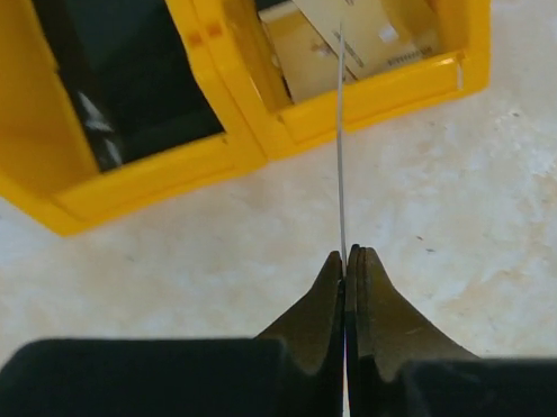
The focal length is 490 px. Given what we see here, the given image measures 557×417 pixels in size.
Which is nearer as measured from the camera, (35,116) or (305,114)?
(305,114)

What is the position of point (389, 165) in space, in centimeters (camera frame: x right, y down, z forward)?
(6.4, -2.5, 27.4)

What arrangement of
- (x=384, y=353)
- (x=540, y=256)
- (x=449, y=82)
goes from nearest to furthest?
1. (x=384, y=353)
2. (x=449, y=82)
3. (x=540, y=256)

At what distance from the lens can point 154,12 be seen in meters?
0.287

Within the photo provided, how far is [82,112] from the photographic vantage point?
30.0cm

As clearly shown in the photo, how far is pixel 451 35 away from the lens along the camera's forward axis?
235mm

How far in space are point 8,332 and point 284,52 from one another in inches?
9.49

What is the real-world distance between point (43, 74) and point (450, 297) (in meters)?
0.263

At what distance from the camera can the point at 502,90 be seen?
0.847ft

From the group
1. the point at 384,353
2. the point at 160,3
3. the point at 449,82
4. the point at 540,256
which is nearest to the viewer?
the point at 384,353

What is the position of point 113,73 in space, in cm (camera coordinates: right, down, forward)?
(-9.4, -7.8, 29.5)

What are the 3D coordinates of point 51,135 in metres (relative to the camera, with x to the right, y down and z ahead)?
(-0.121, -0.040, 0.282)

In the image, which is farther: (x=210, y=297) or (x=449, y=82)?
(x=210, y=297)

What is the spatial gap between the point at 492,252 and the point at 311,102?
135mm

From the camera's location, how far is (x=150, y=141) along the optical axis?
0.962 feet

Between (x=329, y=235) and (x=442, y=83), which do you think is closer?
(x=442, y=83)

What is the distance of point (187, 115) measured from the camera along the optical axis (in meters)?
0.287

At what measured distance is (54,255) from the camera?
31.9cm

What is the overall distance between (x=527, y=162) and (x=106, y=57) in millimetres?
249

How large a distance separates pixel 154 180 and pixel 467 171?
17.0cm

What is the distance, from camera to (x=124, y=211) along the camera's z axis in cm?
27.4

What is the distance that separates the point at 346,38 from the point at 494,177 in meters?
0.114

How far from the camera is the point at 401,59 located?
0.253 meters
